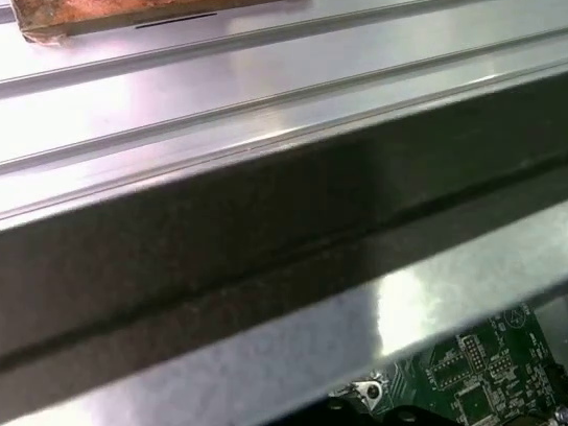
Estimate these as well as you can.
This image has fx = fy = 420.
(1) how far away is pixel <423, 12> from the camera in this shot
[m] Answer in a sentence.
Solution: Along the camera's viewing axis, pixel <423, 12> is 0.261 meters out.
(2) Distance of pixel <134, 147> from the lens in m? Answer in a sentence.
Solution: Seen from the camera, pixel <134, 147> lies at a depth of 0.201 meters.
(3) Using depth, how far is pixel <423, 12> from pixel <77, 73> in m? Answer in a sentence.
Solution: Going straight from pixel <423, 12> to pixel <77, 73> covers 0.207 meters.
